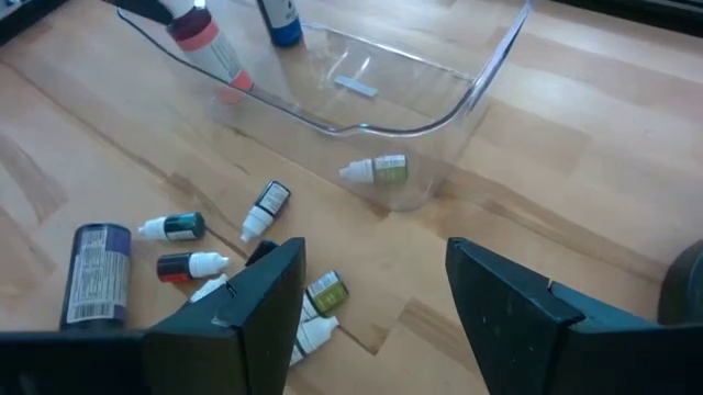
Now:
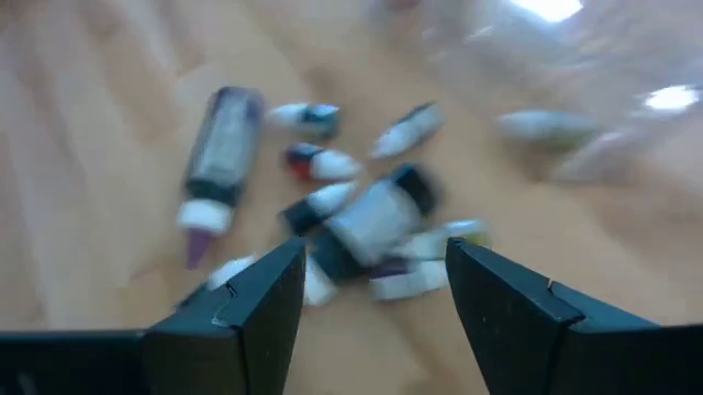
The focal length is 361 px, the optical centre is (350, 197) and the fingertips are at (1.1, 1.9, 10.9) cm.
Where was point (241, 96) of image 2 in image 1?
[98, 230]
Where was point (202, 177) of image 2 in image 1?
[79, 319]
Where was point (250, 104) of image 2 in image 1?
[112, 233]
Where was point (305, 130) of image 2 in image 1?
[172, 239]
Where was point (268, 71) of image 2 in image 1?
[127, 194]
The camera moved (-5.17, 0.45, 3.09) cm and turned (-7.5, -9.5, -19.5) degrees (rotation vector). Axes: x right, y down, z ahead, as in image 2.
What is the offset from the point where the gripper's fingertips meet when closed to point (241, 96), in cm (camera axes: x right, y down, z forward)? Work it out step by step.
In image 1: (98, 230)
Lens distortion: small
Corrected for the turn = (98, 230) rotated by (7.5, 9.5, 19.5) degrees = (186, 113)
Shift in x = 186 − 241 = -55 px
Pixels from centre = 186 − 350 = -164 px
Depth = (focal length × move right − pixels from centre × move ahead) / shift = (361 × (-5.17) − (-164) × 3.09) / (-55) = (-1866.37 − (-506.76)) / (-55) = -1359.61 / (-55) = 24.7 cm
Right of the camera = (x − centre x) × depth / focal length = (241 − 350) × 24.7 / 361 = -7.5 cm
Down from the camera = (y − centre y) × depth / focal length = (96 − 197) × 24.7 / 361 = -6.9 cm
From the fingertips = (right, down, depth) − fingertips = (-7.5, -6.9, 24.7) − (1.1, 1.9, 10.9) = (-8.6, -8.8, 13.8) cm
Between the fingers? no
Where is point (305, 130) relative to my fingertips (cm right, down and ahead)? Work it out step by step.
In image 1: (172, 239)
Lens distortion: small
Corrected for the turn = (172, 239) rotated by (7.5, 9.5, 19.5) degrees = (244, 143)
Shift in x = 244 − 305 = -61 px
Pixels from centre = 244 − 350 = -106 px
Depth = (focal length × move right − pixels from centre × move ahead) / shift = (361 × (-5.17) − (-106) × 3.09) / (-61) = (-1866.37 − (-327.54)) / (-61) = -1538.83 / (-61) = 25.2 cm
Right of the camera = (x − centre x) × depth / focal length = (305 − 350) × 25.2 / 361 = -3.1 cm
Down from the camera = (y − centre y) × depth / focal length = (130 − 197) × 25.2 / 361 = -4.7 cm
From the fingertips = (right, down, depth) − fingertips = (-3.1, -4.7, 25.2) − (1.1, 1.9, 10.9) = (-4.2, -6.6, 14.3) cm
Between the fingers? no
